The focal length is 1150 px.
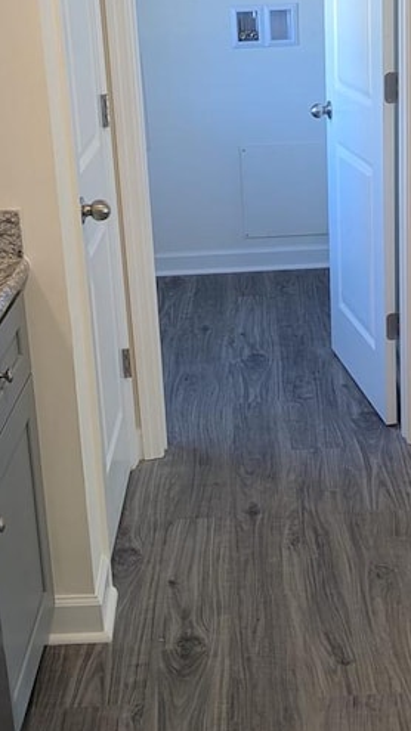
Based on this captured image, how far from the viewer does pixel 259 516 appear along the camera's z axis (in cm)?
323

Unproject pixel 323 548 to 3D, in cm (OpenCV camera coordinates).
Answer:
(31, 48, 304)

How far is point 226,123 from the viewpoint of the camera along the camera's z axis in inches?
215

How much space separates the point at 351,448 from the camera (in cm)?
360

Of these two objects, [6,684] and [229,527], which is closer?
[6,684]

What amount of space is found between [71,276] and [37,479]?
0.44 m

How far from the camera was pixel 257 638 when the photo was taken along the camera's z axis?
105 inches

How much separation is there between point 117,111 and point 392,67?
0.82 metres

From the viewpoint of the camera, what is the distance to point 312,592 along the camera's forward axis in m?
2.85

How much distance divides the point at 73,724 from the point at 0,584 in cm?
47

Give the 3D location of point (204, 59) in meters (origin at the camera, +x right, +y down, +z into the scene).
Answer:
(0.00, -1.45, 5.37)

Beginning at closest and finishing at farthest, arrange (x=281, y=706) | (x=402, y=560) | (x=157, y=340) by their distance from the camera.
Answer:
(x=281, y=706), (x=402, y=560), (x=157, y=340)

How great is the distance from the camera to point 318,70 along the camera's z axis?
211 inches

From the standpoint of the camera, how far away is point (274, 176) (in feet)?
18.2

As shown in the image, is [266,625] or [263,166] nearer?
[266,625]

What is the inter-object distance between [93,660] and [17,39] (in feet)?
4.48

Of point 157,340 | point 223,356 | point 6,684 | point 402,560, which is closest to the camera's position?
point 6,684

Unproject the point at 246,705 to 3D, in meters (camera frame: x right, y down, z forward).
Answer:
(0.09, 0.71, 2.46)

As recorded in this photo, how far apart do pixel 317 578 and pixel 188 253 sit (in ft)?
9.97

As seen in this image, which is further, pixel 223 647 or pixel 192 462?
pixel 192 462

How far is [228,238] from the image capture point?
569 cm

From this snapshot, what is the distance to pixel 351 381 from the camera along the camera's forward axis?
4134 mm

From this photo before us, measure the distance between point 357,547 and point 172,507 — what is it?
22.5 inches
